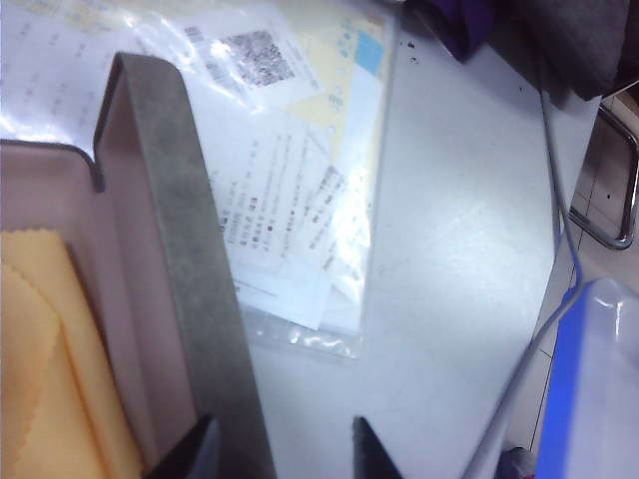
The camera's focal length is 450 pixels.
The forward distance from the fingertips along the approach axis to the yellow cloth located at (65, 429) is 3 cm.
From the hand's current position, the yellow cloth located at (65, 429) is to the left.
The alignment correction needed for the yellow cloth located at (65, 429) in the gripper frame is 7 cm left and 4 cm down.
